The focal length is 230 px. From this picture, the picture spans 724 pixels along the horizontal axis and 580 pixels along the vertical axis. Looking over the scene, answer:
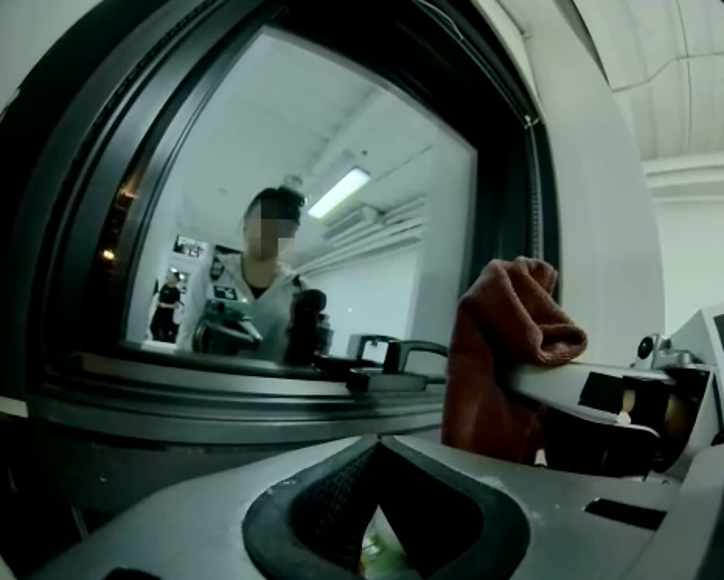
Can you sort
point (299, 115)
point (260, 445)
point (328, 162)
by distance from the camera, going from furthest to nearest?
point (328, 162) → point (299, 115) → point (260, 445)

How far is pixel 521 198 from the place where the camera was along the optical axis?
0.506 m

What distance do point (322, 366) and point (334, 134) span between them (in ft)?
7.435

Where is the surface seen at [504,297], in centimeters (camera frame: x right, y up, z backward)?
(8.2, -0.3, -12.3)

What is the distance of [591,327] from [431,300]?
17.69 inches

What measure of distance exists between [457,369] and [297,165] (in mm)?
2813

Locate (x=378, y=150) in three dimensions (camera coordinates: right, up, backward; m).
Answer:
(0.144, 1.335, -2.110)

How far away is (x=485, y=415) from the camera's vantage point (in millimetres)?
122

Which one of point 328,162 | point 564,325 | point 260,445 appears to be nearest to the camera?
point 564,325

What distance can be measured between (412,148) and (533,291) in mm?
2319

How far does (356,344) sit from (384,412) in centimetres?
14.8

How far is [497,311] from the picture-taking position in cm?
12.5

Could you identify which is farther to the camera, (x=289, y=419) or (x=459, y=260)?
(x=459, y=260)

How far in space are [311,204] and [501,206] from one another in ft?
8.754

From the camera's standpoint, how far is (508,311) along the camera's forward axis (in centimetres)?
12.0

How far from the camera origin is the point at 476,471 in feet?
0.193

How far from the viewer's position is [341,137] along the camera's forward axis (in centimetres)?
188.5

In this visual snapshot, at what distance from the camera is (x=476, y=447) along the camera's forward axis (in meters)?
0.117

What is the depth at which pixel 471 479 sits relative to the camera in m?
0.056

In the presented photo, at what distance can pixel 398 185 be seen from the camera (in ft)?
8.416

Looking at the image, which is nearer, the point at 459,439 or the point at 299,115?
the point at 459,439

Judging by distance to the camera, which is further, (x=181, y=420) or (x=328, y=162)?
(x=328, y=162)

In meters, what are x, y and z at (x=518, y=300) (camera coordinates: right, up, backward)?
(0.089, -0.004, -0.120)
